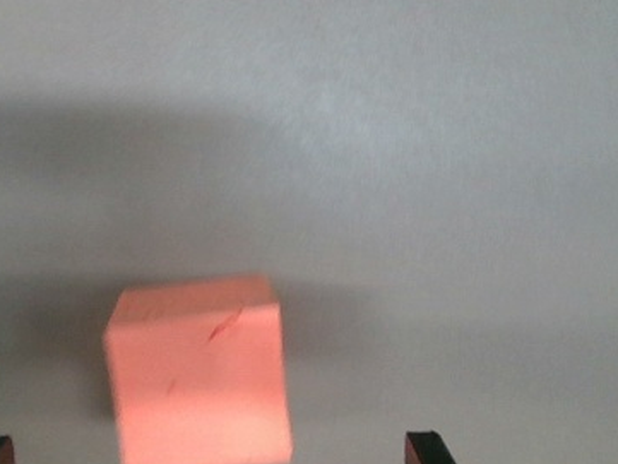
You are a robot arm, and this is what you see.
Input: Depth estimate for the orange block at (201, 380), please. Tell me briefly.
Output: 0.239 m or so.
Input: Distance of the point at (433, 178) from the lens? Answer in a sentence.
Output: It's roughly 0.300 m from the lens.
Input: The point at (221, 423) is how far from the orange block at (201, 380)? Answer in a sentence.
Output: It's about 0.018 m.
